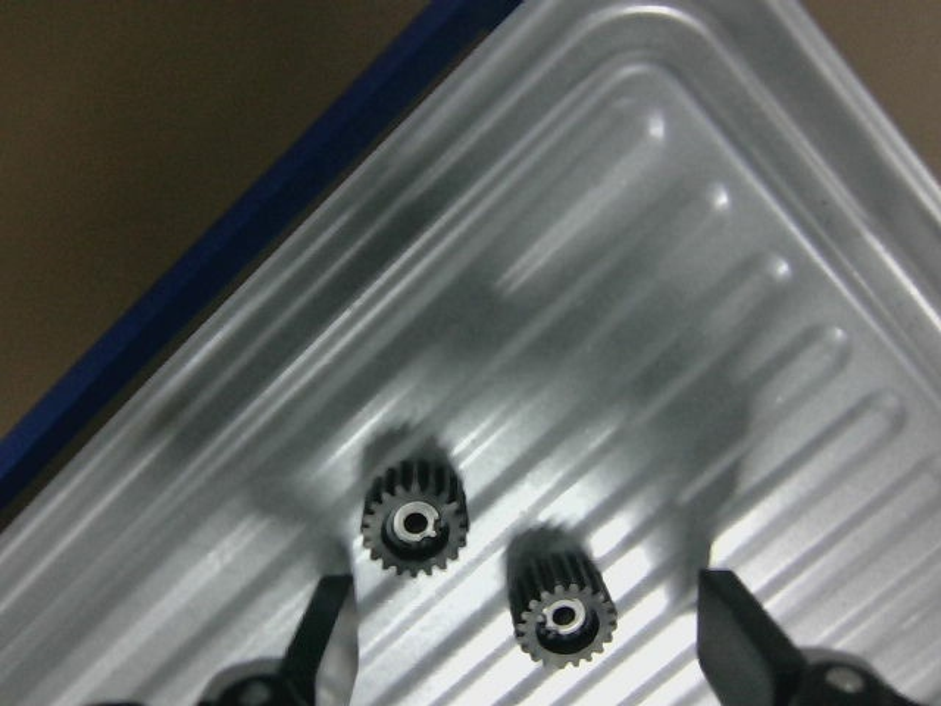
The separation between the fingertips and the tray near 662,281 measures 0.080 m.
